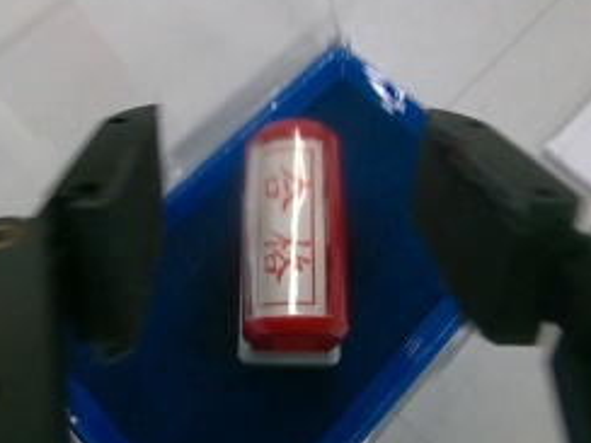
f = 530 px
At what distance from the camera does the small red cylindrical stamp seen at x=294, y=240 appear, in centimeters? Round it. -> 12 cm.
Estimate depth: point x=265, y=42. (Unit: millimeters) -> Looks like 186 mm.
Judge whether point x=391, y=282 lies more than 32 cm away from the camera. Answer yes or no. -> No
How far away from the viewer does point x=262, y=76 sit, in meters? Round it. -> I'd say 0.18 m.
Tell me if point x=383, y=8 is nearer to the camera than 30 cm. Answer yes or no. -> Yes
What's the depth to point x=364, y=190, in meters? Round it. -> 0.15 m from the camera.
